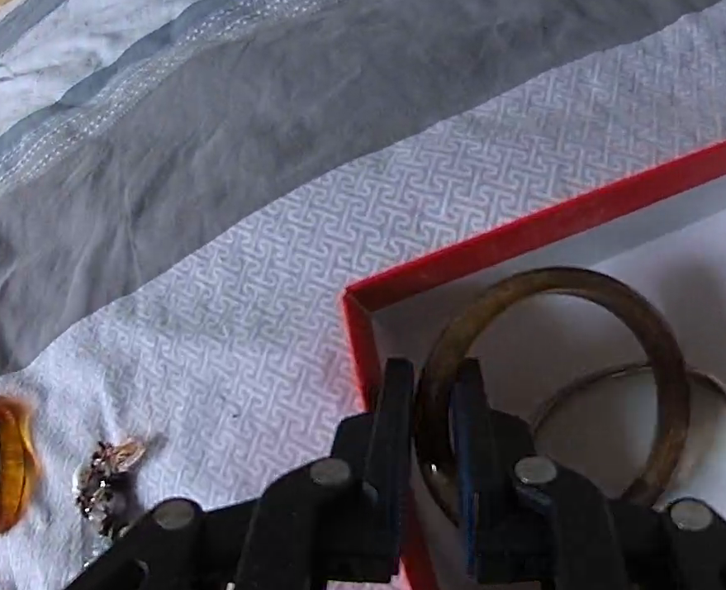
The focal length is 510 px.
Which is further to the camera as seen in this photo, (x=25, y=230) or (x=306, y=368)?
(x=25, y=230)

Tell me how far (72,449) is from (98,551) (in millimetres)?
49

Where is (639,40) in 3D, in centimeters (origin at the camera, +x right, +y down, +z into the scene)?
(11.7, -10.9, 17.4)

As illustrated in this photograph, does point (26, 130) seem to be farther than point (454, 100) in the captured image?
Yes

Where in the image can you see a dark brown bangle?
[670, 371]

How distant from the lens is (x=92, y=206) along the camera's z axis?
0.838 ft

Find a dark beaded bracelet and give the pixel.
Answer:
[111, 478]

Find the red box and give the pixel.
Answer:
(606, 197)

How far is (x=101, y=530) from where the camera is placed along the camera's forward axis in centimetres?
16.8

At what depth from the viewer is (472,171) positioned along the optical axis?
174mm

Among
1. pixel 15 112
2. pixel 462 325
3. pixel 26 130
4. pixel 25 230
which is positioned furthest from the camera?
pixel 15 112

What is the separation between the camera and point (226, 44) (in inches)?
11.20

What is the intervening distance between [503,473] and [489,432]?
10mm

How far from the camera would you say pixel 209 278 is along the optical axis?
199 millimetres

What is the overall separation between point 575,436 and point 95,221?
24.9 centimetres

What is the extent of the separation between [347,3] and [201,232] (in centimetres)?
15.9

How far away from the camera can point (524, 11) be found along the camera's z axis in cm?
20.4

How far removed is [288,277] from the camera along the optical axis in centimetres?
18.6

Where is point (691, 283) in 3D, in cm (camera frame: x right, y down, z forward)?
(10.1, -0.1, 13.3)

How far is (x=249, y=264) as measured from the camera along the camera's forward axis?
0.194 meters
